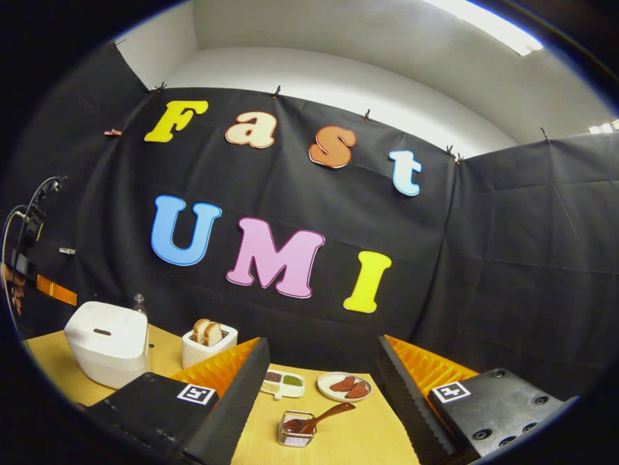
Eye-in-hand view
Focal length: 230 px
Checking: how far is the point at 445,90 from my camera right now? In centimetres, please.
131.4 centimetres
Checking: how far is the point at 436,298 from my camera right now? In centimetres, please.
86.5 centimetres
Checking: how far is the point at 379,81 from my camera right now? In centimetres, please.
116.6 centimetres
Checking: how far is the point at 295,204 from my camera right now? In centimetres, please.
90.0 centimetres
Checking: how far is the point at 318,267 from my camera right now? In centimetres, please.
88.9 centimetres
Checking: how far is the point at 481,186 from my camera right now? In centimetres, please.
84.8 centimetres
